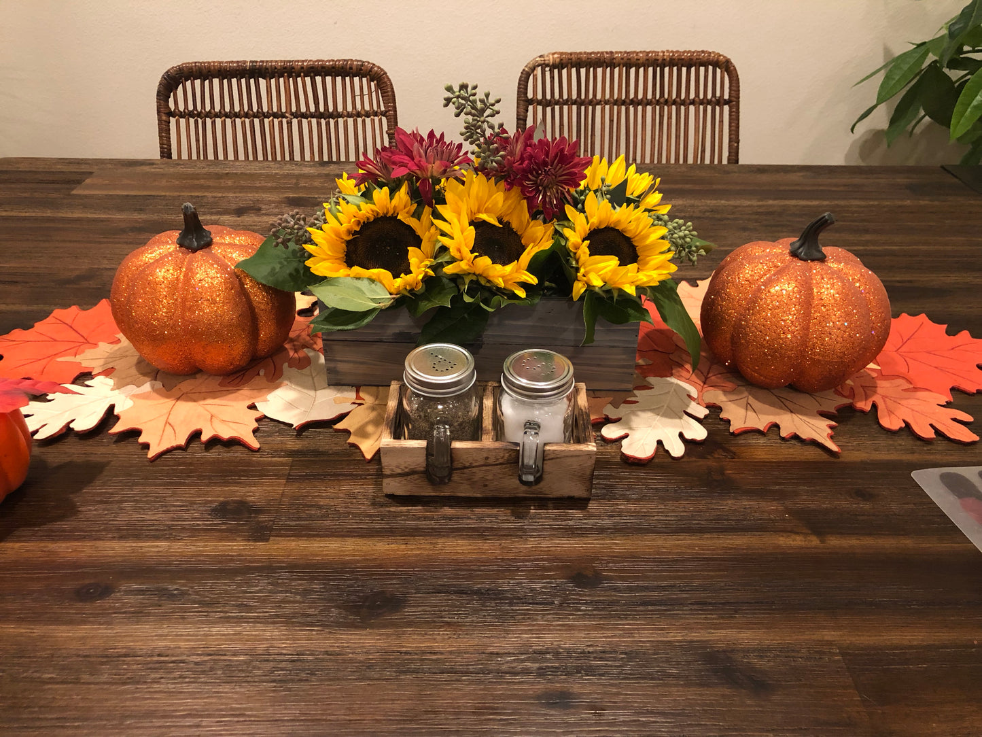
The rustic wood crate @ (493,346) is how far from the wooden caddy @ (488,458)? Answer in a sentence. It comes to 5.0 inches.
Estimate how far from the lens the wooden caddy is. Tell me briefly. Looks like 28.6 inches.
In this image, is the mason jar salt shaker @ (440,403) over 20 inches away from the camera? yep
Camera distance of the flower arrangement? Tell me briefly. About 30.6 inches.
